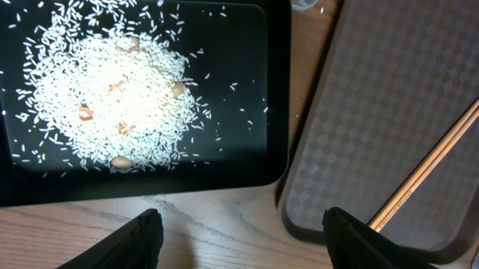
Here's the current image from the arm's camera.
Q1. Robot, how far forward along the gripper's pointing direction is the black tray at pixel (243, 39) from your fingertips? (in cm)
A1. 19.1 cm.

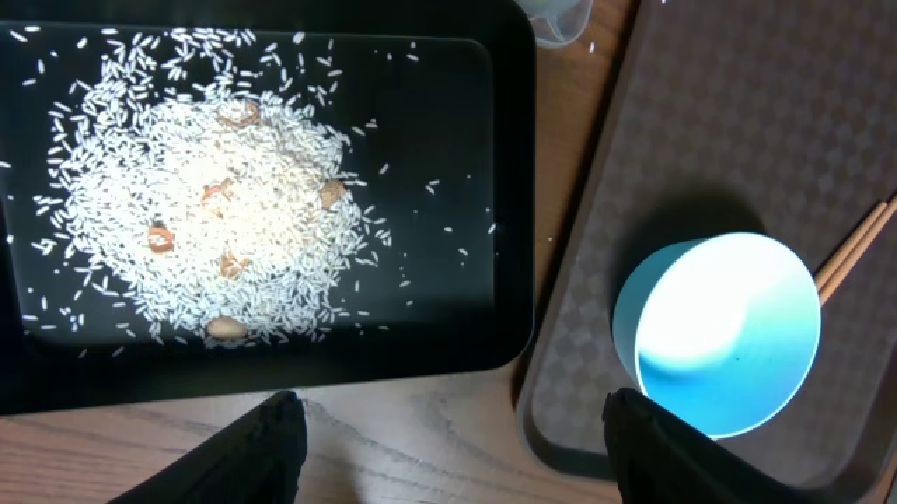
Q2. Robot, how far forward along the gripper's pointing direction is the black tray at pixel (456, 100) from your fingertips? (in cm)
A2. 19.4 cm.

